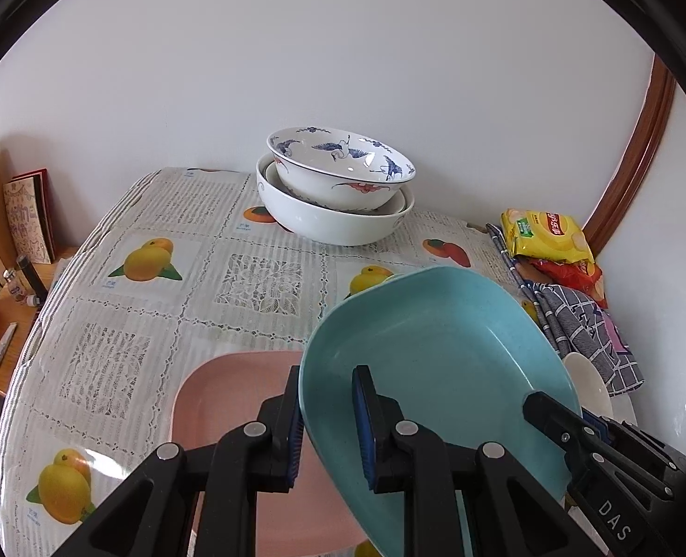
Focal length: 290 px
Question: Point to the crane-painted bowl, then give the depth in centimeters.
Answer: x=340, y=165, 40.1 centimeters

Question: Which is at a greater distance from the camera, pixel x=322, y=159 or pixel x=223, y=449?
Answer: pixel x=322, y=159

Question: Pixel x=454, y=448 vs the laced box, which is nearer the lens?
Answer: Can't see any laced box

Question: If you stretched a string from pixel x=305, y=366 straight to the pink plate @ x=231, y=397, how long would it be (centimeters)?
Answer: 11.2

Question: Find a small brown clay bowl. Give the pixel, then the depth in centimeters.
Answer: Not in the image

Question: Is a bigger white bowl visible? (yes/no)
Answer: Yes

